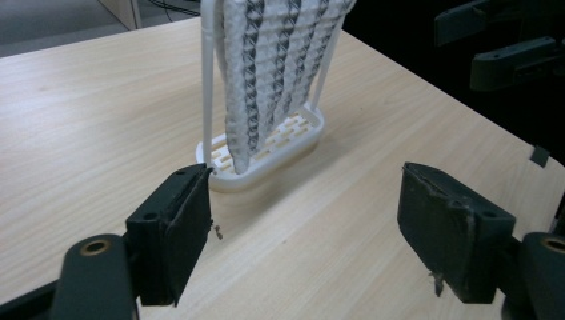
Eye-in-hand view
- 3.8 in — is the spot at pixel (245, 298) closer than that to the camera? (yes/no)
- No.
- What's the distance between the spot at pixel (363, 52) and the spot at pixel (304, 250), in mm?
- 408 mm.
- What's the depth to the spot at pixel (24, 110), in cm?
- 31.5 cm.
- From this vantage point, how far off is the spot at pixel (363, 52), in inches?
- 21.0 in.
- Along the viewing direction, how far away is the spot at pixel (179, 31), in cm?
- 47.5 cm.
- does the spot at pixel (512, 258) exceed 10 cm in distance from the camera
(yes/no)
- No.
